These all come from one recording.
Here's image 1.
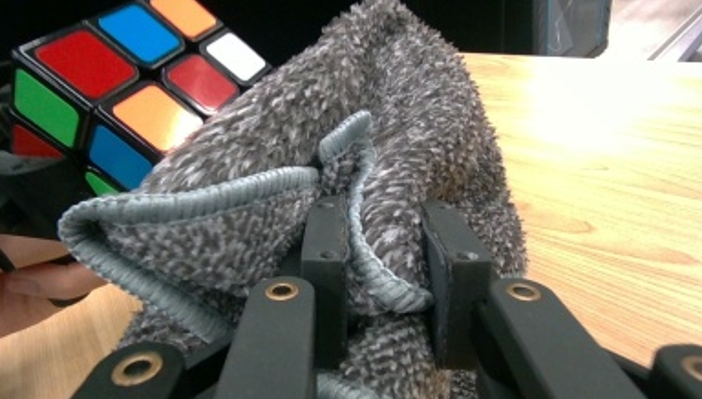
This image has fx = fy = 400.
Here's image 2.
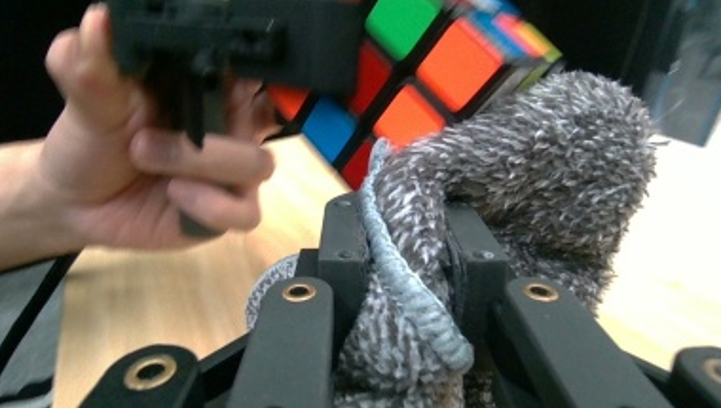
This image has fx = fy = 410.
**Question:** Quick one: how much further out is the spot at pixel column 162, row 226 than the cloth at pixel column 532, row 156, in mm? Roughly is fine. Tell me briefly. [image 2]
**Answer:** About 117 mm further away.

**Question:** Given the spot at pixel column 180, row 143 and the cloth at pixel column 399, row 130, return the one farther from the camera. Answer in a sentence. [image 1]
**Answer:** The farther one is the cloth at pixel column 399, row 130.

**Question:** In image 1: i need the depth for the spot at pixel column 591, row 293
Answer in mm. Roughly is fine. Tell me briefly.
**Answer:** Somewhere near 210 mm.

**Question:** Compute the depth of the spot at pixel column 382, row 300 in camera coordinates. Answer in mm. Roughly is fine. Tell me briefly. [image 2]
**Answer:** The depth is 74 mm.

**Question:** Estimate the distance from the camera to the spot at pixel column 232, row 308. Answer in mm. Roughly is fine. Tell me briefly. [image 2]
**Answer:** It's 258 mm away.

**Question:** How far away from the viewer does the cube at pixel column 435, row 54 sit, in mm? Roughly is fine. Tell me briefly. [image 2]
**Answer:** Depth: 94 mm.

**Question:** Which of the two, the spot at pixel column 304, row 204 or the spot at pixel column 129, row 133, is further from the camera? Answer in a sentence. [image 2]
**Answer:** The spot at pixel column 304, row 204 is the more distant one.

